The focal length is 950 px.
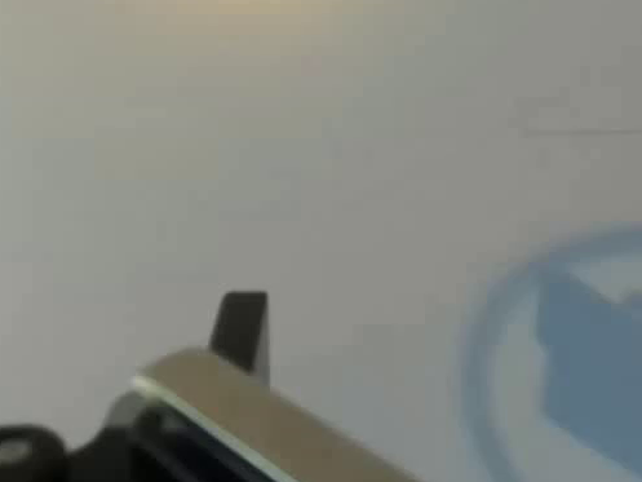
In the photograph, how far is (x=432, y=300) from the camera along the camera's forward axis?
0.29 meters

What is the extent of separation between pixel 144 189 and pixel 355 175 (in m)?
0.07

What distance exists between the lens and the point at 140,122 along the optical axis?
0.30 metres

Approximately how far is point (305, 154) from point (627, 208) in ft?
0.32

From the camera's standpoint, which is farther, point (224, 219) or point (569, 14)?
point (224, 219)

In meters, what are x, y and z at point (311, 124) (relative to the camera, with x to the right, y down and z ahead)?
(-0.003, -0.036, 0.288)

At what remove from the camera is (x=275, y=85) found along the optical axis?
0.945ft

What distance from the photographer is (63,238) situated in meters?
0.32

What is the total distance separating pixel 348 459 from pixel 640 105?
198 millimetres

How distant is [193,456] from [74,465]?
0.01 meters

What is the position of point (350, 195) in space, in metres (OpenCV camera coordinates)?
(0.009, -0.014, 0.291)

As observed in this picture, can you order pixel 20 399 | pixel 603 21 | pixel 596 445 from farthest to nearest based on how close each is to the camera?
1. pixel 20 399
2. pixel 596 445
3. pixel 603 21

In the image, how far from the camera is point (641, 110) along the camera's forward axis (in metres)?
0.26

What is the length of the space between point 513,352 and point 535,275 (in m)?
0.03

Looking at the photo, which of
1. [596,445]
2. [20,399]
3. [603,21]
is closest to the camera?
[603,21]

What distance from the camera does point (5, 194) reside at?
0.32 metres

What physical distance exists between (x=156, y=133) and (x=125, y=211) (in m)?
0.03

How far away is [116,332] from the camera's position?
0.33 metres

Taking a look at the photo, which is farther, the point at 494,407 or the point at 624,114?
the point at 494,407

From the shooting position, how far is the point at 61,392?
0.34m

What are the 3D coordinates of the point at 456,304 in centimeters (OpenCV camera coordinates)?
(4.2, 1.9, 29.3)

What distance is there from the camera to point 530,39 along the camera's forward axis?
266 mm
